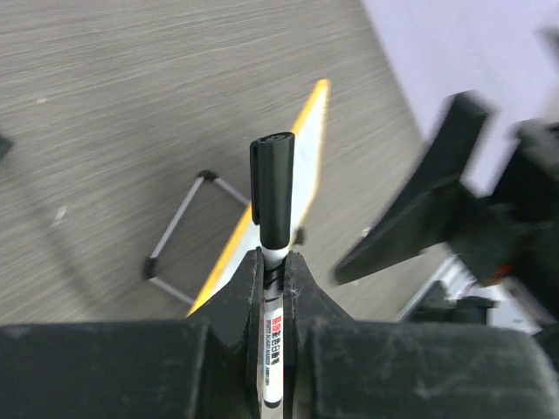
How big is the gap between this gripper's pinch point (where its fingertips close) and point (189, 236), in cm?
32.7

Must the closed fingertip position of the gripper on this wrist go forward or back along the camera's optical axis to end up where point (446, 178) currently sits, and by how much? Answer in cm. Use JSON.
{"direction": "forward", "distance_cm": 4.6}

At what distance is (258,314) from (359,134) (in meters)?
0.63

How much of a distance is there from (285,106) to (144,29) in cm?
22.3

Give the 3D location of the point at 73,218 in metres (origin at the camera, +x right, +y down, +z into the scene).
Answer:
(-0.214, 0.010, 0.389)

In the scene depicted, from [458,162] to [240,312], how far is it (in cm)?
15.3

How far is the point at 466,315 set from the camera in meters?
0.56

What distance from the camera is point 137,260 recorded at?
41.8cm

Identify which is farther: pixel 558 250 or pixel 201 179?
pixel 201 179

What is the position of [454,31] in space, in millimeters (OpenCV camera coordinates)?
(323, -328, 696)

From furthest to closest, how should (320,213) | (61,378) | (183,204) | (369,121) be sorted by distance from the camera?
(369,121) > (320,213) > (183,204) > (61,378)

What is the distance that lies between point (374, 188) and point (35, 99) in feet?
1.69

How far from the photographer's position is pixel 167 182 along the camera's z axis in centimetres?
45.5

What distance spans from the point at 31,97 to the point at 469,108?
411 mm

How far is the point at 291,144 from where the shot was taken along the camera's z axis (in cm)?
11.9

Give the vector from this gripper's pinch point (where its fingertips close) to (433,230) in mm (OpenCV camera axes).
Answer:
(96, -6, 79)

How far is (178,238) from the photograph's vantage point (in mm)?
450

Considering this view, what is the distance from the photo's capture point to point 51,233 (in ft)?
1.23

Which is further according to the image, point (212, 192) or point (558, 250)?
point (212, 192)

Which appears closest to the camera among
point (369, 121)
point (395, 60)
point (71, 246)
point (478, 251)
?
point (478, 251)

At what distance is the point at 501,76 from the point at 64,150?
0.71 m

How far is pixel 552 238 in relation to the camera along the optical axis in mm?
170

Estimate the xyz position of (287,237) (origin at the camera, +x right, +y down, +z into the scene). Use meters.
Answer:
(0.003, 0.010, 0.131)

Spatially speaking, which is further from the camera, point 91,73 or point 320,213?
point 320,213

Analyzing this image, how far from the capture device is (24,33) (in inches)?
15.54

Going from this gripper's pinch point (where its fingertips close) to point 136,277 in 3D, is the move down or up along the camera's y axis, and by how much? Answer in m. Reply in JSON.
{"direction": "down", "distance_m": 0.056}

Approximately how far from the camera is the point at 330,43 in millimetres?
682
